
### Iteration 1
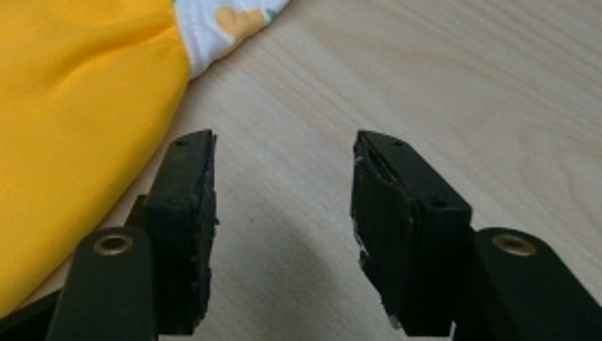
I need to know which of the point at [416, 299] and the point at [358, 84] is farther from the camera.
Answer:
The point at [358, 84] is farther.

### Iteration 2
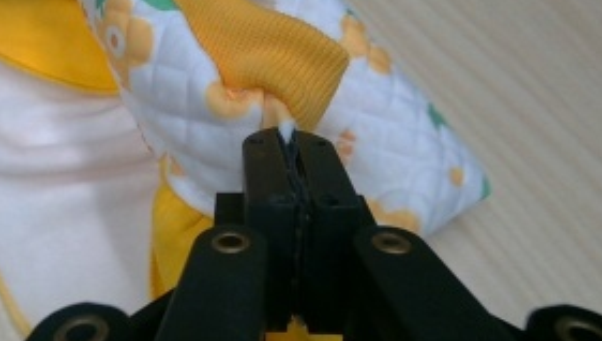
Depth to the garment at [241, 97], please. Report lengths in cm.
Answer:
The camera is 9.9 cm from the garment at [241, 97].

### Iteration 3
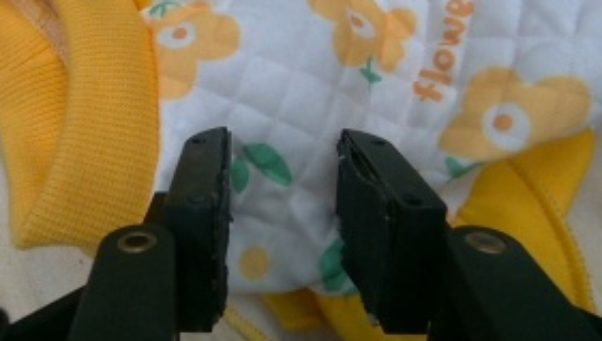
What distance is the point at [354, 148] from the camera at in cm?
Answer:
That's 9.2 cm.
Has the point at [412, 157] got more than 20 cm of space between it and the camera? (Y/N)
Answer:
N
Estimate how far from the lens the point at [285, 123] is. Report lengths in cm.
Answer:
Depth: 9.1 cm.
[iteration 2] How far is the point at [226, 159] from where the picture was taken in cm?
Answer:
That's 10.3 cm.
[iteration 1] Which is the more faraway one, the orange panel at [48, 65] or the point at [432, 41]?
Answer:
Probably the point at [432, 41].
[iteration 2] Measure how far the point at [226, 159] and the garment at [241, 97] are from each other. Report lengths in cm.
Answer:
It comes to 1.5 cm.
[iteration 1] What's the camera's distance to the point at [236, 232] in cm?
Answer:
12.5 cm.
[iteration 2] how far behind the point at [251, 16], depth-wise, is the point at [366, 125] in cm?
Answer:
Close to 5.1 cm.
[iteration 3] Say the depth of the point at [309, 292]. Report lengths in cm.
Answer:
It's roughly 10.8 cm from the lens.
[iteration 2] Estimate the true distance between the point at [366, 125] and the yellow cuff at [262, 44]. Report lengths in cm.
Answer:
6.2 cm
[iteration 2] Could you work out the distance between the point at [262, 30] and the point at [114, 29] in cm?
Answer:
Roughly 3.5 cm in a straight line.
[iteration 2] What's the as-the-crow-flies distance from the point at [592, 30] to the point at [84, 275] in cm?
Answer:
I'd say 26.0 cm.
